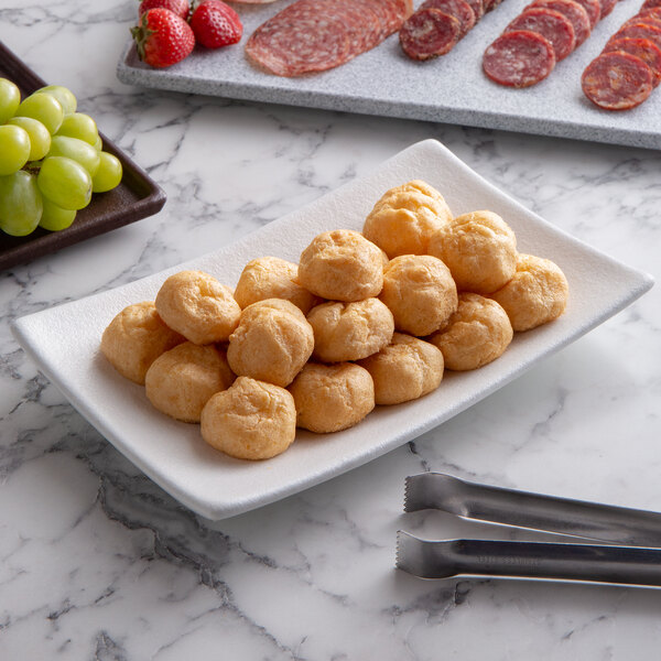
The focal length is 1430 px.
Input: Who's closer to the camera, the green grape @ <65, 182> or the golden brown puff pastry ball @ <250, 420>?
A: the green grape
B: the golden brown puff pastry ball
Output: B
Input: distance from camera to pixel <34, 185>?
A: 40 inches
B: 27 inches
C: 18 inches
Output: B
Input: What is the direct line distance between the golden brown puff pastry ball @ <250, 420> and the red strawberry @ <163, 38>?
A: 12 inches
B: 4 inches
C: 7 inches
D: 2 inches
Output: A
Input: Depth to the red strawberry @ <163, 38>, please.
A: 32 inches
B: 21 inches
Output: A
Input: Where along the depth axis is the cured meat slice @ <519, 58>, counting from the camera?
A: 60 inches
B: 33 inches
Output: B
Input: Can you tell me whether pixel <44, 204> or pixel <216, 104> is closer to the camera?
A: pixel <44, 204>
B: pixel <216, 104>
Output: A
